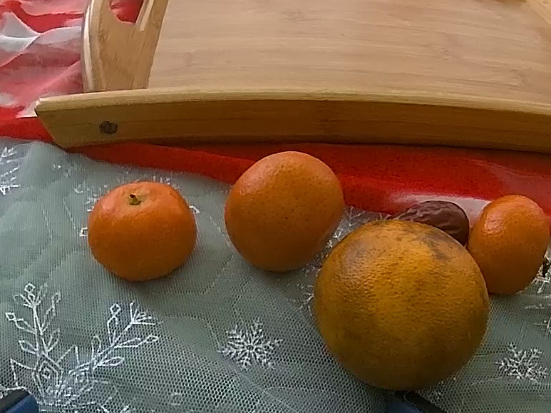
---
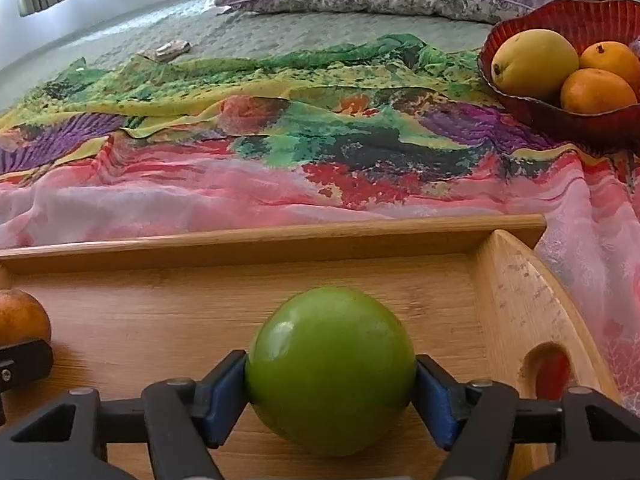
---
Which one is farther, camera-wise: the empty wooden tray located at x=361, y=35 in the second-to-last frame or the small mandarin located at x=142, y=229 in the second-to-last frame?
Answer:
The empty wooden tray.
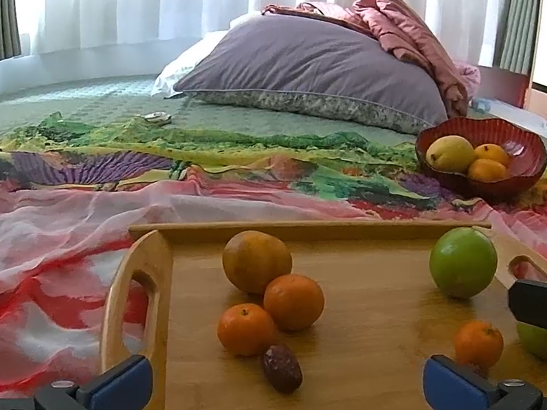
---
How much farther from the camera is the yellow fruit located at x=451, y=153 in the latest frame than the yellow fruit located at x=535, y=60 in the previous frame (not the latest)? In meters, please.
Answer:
0.259 m.
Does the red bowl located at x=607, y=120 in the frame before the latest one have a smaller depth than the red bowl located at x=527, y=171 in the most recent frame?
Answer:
Yes.
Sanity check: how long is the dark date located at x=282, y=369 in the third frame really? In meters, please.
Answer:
About 0.030 m.
